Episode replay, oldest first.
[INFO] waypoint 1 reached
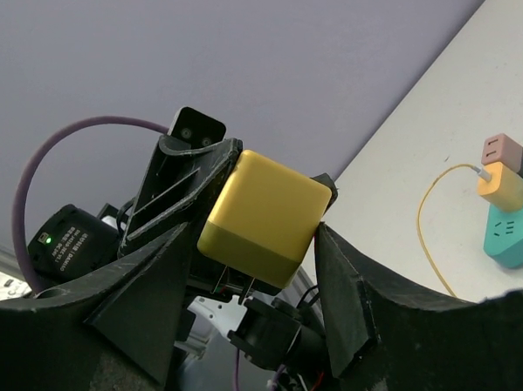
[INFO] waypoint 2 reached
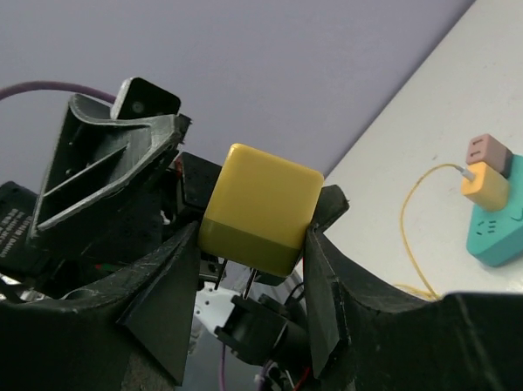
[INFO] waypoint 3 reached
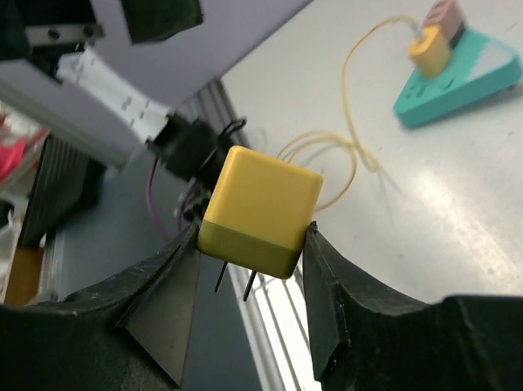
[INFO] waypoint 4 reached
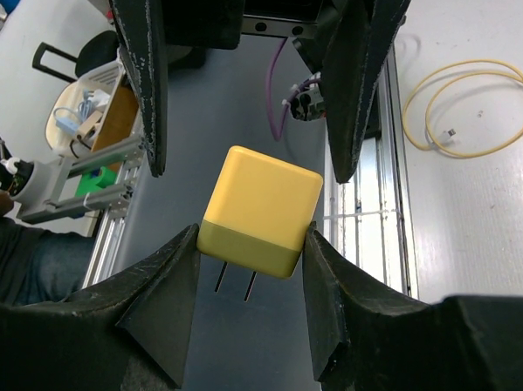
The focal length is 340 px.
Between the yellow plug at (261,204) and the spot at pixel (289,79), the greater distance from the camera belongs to the spot at pixel (289,79).
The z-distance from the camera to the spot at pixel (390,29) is 5.1 inches.
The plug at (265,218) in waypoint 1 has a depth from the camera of 5.1 inches.
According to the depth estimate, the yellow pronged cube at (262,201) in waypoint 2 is 5.1 inches from the camera.
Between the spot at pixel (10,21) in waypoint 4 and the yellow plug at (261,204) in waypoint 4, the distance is 93.8 inches.
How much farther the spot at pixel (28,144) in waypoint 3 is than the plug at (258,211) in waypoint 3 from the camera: 43.3 inches.
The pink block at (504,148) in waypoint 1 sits 15.3 inches from the camera.
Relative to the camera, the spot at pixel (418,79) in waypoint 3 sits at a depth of 16.8 inches.
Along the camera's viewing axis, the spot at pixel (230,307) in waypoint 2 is 18.4 inches out.
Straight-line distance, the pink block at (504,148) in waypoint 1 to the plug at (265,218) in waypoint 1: 15.2 inches.
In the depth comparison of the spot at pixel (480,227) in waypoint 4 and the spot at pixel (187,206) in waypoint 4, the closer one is the spot at pixel (480,227) in waypoint 4.
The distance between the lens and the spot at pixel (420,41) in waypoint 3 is 15.6 inches.
